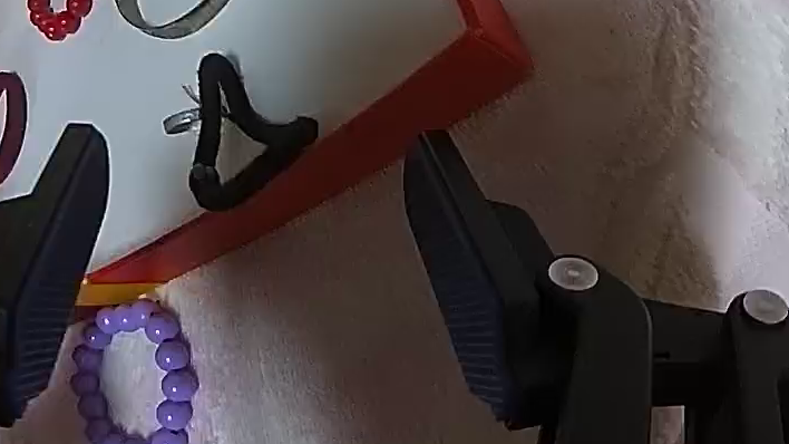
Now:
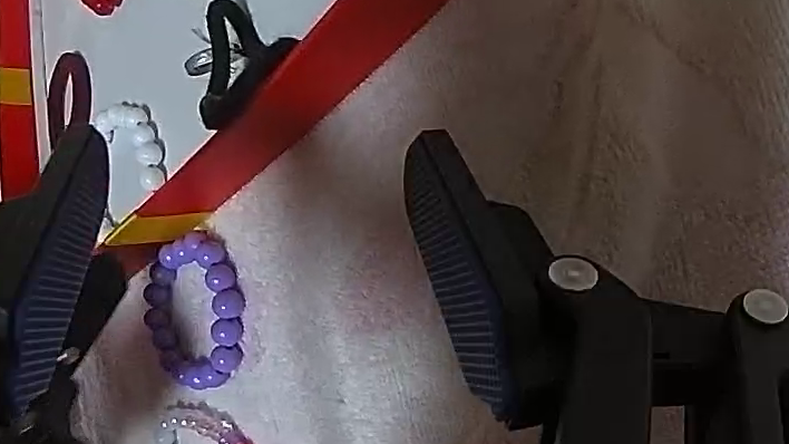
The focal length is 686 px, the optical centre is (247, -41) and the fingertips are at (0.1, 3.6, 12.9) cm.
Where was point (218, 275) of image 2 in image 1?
[171, 353]
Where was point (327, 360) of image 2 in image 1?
out of view
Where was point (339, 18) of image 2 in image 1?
[389, 109]
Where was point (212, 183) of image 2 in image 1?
[175, 253]
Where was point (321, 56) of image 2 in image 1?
[353, 145]
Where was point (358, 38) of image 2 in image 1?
[389, 127]
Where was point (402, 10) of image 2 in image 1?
[449, 107]
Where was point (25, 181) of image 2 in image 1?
out of view
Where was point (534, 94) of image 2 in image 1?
[588, 210]
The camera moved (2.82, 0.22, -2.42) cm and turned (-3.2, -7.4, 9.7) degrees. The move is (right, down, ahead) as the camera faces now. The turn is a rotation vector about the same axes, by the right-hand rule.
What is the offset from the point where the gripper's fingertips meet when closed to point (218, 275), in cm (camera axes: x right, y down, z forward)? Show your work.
Same point in image 1: (171, 353)
Lens distortion: large, but it mostly cancels out here
Corrected for the turn = (171, 353) rotated by (3.2, 7.4, -9.7) degrees = (323, 303)
Disparity in x = 323 - 218 = 105 px
Pixels from centre = 323 - 247 = 76 px
Depth = (focal length * move right - pixels from centre * move ahead) / disparity = (686 * 2.82 - 76 * (-2.42)) / 105 = (1934.52 - (-183.92)) / 105 = 2118.44 / 105 = 20.2 cm
Right of the camera: about -0.9 cm
Down from the camera: about 10.0 cm
Offset = (right, down, depth) - fingertips = (-0.9, 10.0, 20.2) - (0.1, 3.6, 12.9) = (-1.0, 6.4, 7.3) cm
Would the fingertips close on that exact spot? no
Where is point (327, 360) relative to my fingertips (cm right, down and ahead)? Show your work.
Same point in image 1: out of view, so can't triangulate
Depth by eye: about 16.1 cm
Right of the camera: about 2.1 cm
Down from the camera: about 10.8 cm
Offset = (right, down, depth) - fingertips = (2.1, 10.8, 16.1) - (0.1, 3.6, 12.9) = (2.0, 7.2, 3.2) cm
Would the fingertips close on that exact spot? no
